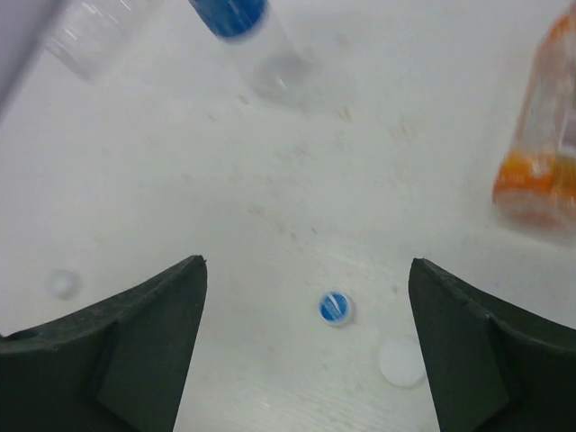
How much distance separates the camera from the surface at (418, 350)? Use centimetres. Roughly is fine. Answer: 31 cm
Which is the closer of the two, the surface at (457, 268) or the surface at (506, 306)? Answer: the surface at (506, 306)
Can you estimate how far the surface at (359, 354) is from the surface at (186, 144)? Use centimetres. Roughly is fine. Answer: 30 cm
